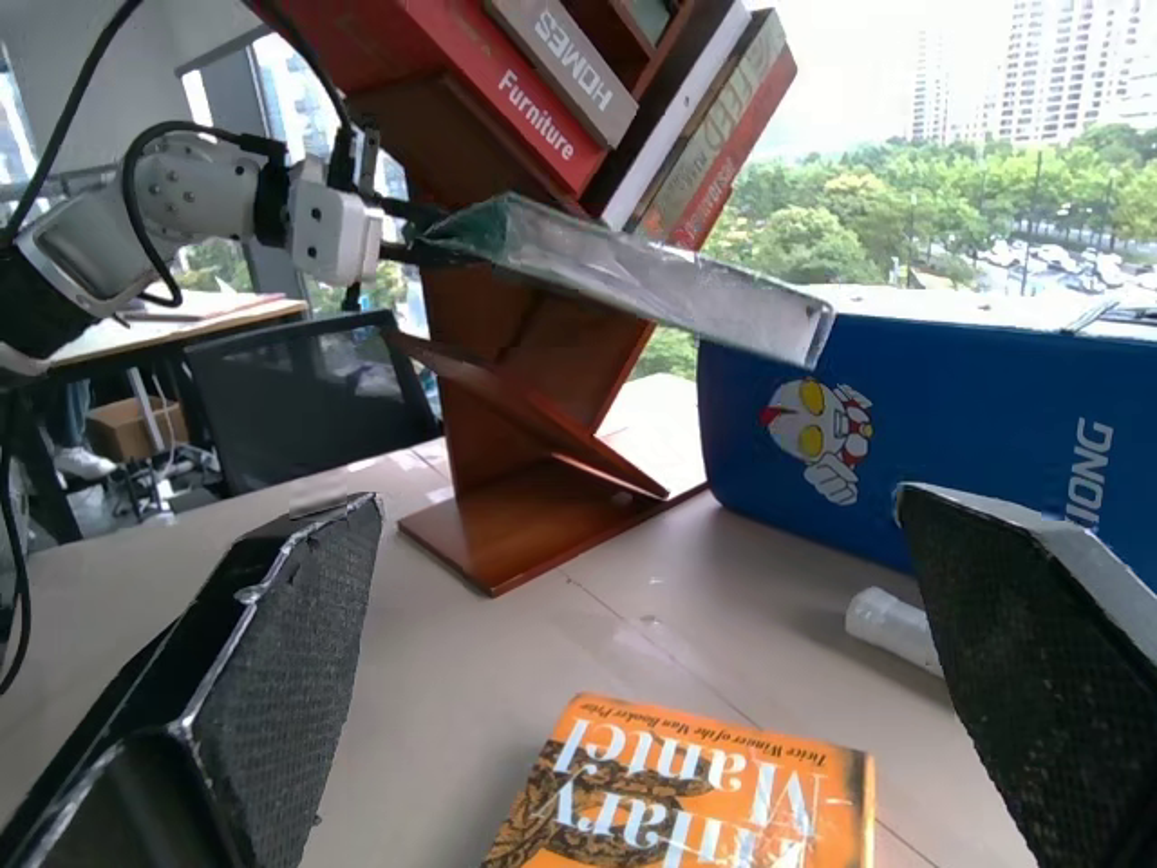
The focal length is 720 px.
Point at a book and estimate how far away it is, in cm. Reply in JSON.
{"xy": [637, 785], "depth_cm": 30.1}
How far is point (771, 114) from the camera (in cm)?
60.4
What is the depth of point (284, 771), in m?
0.07
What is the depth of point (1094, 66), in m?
1.03
